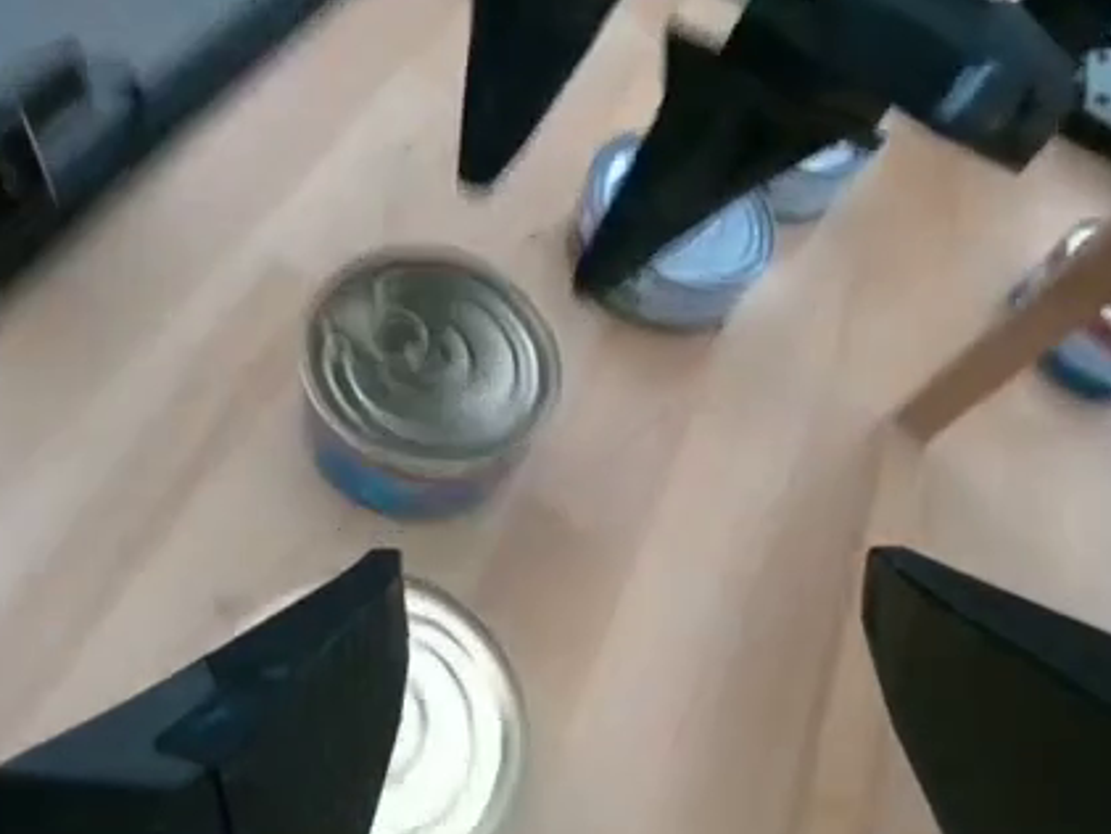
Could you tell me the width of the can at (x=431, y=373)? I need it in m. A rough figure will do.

0.08 m.

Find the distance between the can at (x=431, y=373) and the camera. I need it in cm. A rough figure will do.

27 cm.

